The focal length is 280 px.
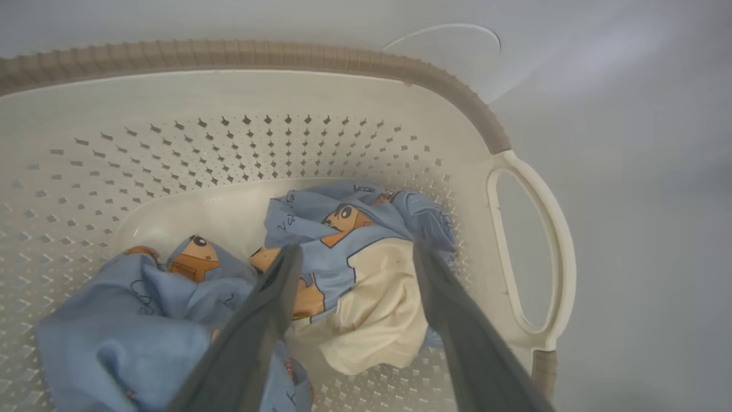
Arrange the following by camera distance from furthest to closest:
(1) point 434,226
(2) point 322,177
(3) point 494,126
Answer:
(2) point 322,177 > (1) point 434,226 > (3) point 494,126

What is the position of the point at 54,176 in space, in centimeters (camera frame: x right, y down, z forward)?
(-16.0, -1.1, 14.1)

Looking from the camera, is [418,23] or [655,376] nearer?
[418,23]

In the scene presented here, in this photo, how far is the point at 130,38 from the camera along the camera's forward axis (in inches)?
5.21

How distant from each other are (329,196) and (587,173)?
13.90 inches

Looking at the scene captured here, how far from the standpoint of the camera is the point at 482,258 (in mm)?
179

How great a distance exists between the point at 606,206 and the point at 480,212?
313mm

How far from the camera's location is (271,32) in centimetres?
14.8

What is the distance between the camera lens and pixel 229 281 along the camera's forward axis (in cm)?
19.5

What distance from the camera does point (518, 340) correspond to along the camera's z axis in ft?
0.52

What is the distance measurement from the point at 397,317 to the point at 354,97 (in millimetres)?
134

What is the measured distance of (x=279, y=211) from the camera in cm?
21.2

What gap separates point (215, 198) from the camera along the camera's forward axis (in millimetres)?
229

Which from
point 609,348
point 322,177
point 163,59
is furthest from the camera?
point 609,348

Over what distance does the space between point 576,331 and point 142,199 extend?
45.0 centimetres

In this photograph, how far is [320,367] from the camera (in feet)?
0.67

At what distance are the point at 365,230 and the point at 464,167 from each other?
0.07m

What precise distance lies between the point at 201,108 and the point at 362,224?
0.372 feet

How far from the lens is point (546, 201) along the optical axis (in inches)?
5.62

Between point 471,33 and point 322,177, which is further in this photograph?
point 322,177

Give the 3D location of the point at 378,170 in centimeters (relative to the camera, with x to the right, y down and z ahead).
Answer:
(1.1, -2.1, 22.0)

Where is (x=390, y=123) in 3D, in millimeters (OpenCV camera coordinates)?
(17, -47, 183)

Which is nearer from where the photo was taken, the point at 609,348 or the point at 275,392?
the point at 275,392
